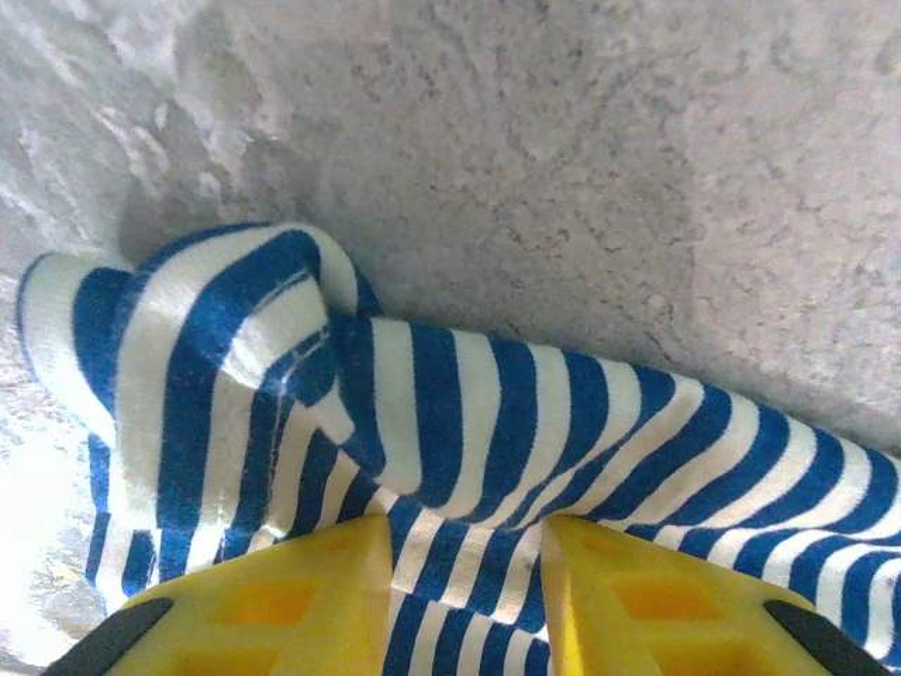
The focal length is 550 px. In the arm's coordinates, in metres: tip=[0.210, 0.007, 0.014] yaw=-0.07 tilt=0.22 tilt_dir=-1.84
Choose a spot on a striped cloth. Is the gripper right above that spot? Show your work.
Striped cloth: pixel (240, 379)
Going straight down, the gripper lands at: (465, 546)
Error right in the image ≈ -0.023 m
Error up in the image ≈ 0.045 m
Image right, in the arm's axes = (cos(yaw), sin(yaw)) = (cos(-0.07), sin(-0.07)) = (0.998, -0.070)
Image up, in the arm's axes = (-sin(yaw), cos(yaw)) = (0.070, 0.998)
Move = error right · image right + error up · image up = -0.023 · (0.998, -0.070) + 0.045 · (0.070, 0.998) = (-0.020, 0.047) m
Target = tip + move = (0.210, 0.007) + (-0.020, 0.047) = (0.190, 0.054) m
Distance to move = √((-0.020)² + 0.047²) = 0.051 m
Lined up (within 0.02 m)? 0.051 ≥ 0.02, so no
